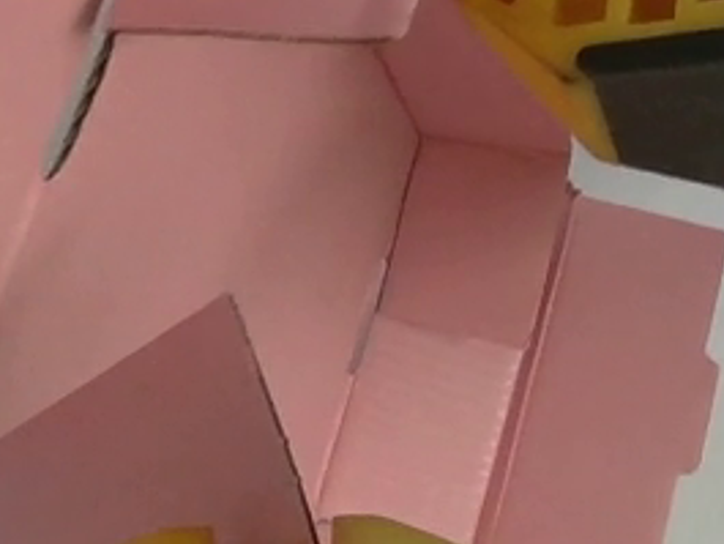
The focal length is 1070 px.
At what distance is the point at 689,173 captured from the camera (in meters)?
0.169

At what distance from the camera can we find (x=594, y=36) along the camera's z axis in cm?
14.9

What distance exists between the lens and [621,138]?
0.164 metres

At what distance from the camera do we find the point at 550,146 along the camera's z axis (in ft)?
0.807

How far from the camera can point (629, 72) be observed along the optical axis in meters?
0.146

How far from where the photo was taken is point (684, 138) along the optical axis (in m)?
0.159
